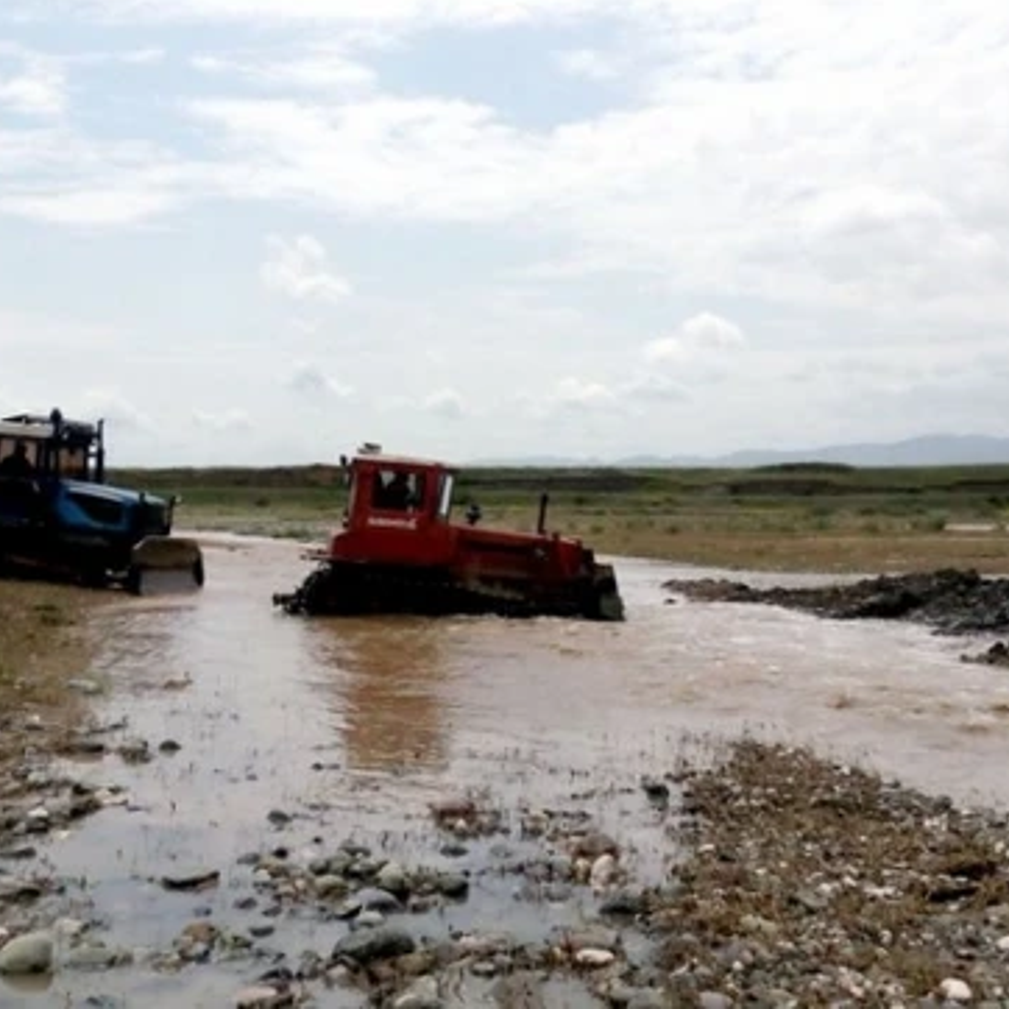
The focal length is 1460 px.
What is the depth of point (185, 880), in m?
8.938
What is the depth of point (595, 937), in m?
7.943
